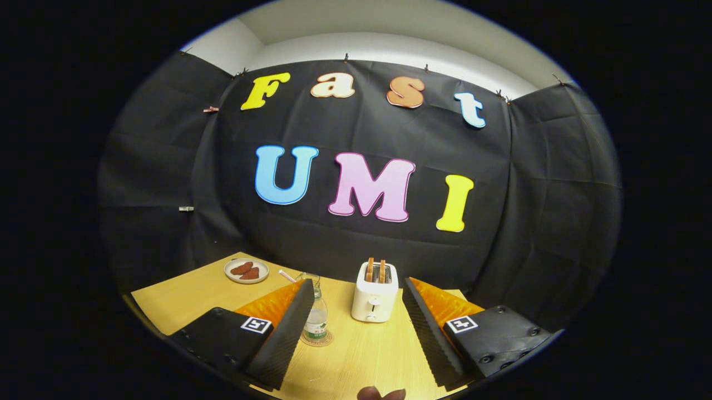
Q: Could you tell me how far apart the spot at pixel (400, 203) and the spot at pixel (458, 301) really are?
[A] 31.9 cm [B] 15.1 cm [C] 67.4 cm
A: C
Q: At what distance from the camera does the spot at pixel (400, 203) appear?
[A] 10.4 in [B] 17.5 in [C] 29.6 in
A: C
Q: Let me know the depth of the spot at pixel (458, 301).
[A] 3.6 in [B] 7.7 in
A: A
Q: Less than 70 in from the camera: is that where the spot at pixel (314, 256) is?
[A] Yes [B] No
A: A
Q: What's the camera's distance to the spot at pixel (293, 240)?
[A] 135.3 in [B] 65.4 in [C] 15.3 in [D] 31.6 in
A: D
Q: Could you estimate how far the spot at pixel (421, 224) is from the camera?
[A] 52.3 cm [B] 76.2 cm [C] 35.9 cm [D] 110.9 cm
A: B
